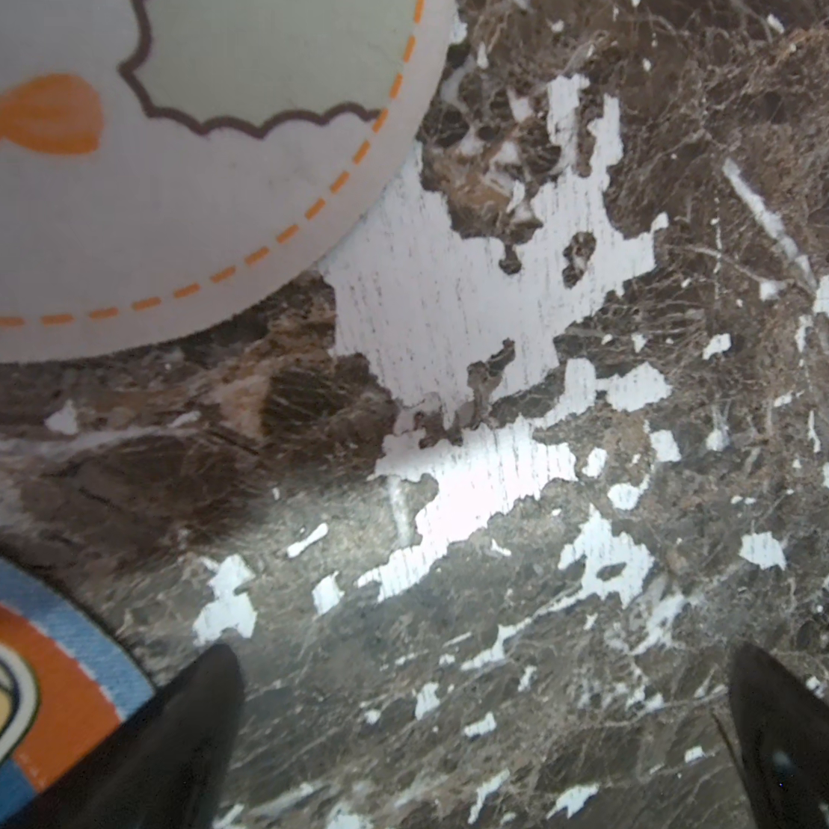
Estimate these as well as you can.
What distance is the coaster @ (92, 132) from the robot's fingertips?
about 123 mm
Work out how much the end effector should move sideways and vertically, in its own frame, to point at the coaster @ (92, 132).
left: 76 mm / up: 85 mm
